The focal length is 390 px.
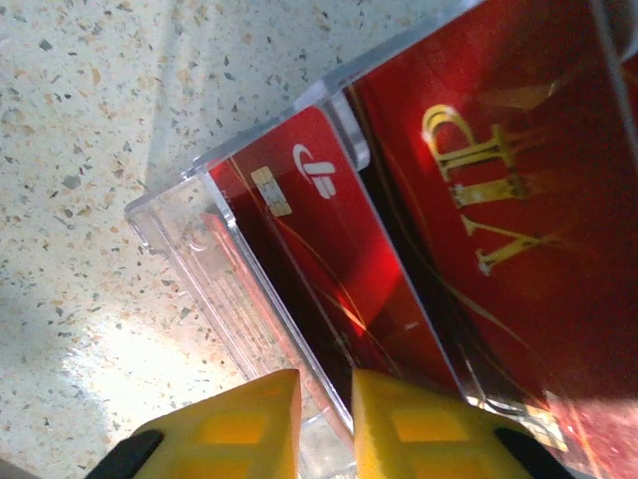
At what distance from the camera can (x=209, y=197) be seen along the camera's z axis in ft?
0.42

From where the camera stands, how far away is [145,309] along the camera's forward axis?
13.2cm

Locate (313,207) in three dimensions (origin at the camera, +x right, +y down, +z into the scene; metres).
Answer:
(-0.001, -0.007, 0.072)

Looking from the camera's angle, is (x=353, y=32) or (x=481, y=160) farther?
(x=353, y=32)

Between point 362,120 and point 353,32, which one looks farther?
point 353,32

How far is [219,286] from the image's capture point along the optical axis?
134 millimetres

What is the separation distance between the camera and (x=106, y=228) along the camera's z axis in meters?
0.12

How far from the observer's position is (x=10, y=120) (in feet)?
0.38

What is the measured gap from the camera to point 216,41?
118 millimetres

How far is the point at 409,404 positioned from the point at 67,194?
4.58 inches

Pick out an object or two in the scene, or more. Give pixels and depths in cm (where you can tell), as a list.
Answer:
- credit cards (329, 270): 8.1 cm
- clear tray (214, 289)

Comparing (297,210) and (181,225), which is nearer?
(297,210)

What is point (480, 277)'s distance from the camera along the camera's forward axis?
0.07 metres

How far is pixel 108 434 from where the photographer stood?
0.14 meters

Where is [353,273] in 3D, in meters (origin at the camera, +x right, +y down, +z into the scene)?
(0.006, 0.006, 0.075)

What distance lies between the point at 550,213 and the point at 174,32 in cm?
11.5

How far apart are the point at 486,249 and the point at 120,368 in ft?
0.42
